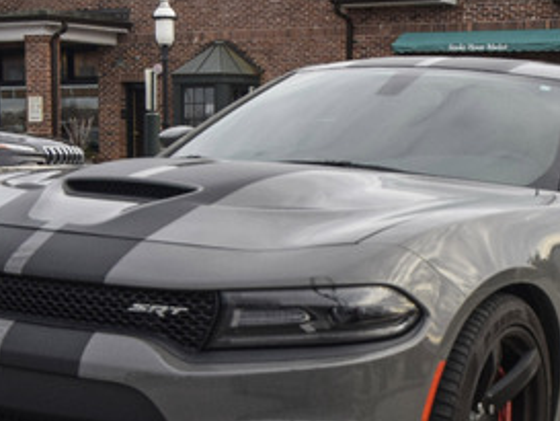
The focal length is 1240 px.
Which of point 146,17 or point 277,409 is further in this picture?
point 146,17

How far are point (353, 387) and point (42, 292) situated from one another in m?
0.86

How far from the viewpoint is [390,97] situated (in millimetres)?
4604

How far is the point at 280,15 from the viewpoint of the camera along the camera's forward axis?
3051cm

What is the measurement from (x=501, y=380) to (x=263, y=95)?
6.27ft

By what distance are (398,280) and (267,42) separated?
28.0m

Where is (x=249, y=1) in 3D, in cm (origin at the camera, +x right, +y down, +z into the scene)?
(-77, -522, 3084)

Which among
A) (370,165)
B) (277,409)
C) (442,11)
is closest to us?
(277,409)

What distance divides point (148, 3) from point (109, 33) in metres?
1.29

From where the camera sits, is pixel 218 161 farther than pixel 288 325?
Yes

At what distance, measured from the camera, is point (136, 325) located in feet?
10.2

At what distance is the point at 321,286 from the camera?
307cm

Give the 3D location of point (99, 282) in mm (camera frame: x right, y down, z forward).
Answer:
(-458, 182, 3139)

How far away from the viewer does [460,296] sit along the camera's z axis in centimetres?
331

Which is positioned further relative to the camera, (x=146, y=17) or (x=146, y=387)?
(x=146, y=17)

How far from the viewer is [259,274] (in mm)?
3064

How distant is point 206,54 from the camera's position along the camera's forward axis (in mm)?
30891

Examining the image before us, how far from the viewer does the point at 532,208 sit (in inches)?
152

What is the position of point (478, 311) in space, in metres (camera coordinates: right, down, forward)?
(0.56, 0.28, 3.45)

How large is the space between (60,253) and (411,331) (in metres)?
0.94

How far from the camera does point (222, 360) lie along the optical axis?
303 centimetres

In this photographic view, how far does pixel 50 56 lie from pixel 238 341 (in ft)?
93.5

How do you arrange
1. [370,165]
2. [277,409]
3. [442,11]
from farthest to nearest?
[442,11]
[370,165]
[277,409]
